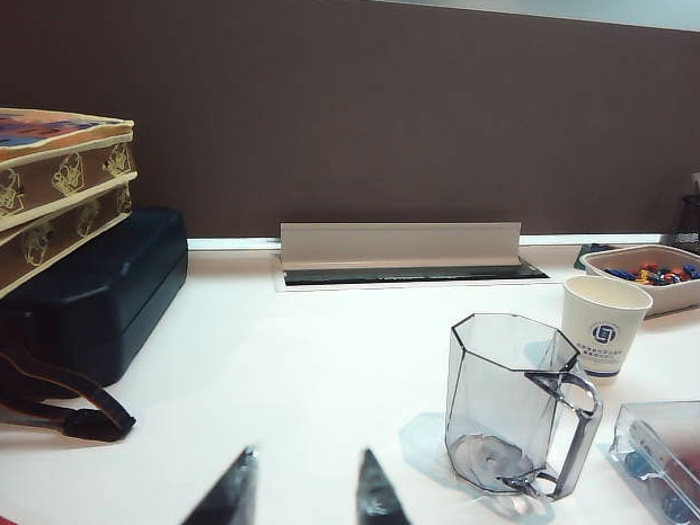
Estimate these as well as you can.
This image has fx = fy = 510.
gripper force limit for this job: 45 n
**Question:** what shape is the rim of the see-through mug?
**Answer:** it's a polygon with flat sides, roughly an octagon.

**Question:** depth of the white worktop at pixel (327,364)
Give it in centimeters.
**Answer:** 48.3 centimeters

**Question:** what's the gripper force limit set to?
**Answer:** 45 n

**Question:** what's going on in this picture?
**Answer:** a gripper is reaching over a white desk with a clear mug, a paper cup, some containers and a few boxes on it, in front of a dark brown panel.

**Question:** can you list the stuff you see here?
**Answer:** there's a see-through mug, a paper cup, a clear plastic box, a tray of small colourful bits, a black case with a strap near it, and some patterned boxes.

